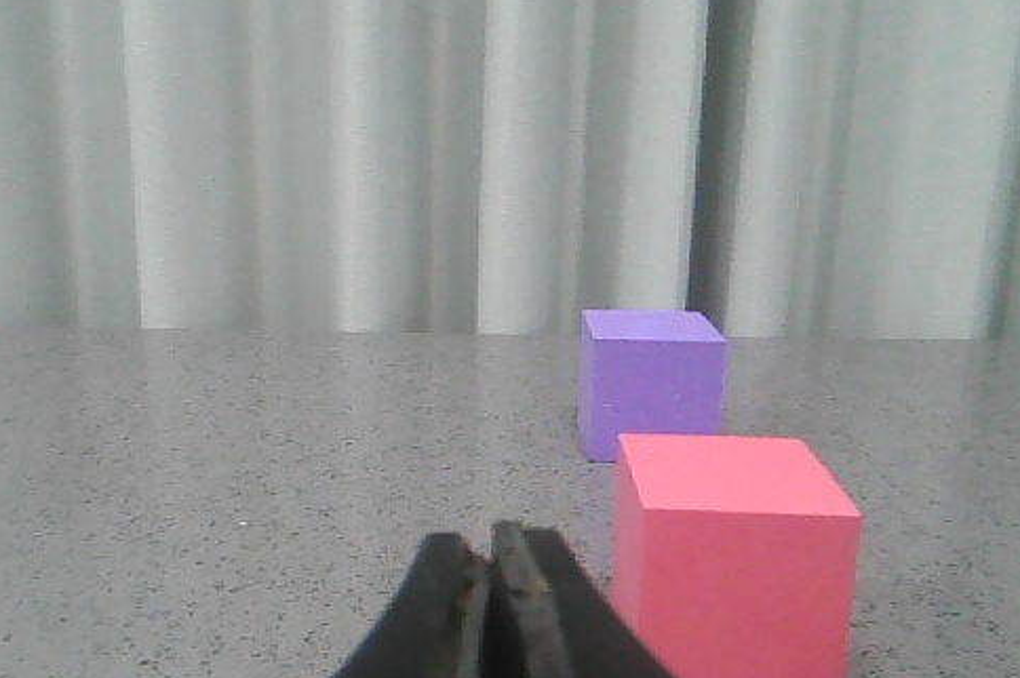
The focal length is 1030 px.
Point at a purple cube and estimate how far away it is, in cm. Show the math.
Location: (650, 363)
Edges: (580, 385), (723, 385)
Size in pixels = 723 − 580 = 143 px
Physical size ≈ 6.6 cm
Distance = focal length × physical size / size in pixels = 1030 × 6.6 / 143 = 47.5 cm
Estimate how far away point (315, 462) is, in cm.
47.2
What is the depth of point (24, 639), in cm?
32.4
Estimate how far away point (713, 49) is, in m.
0.693
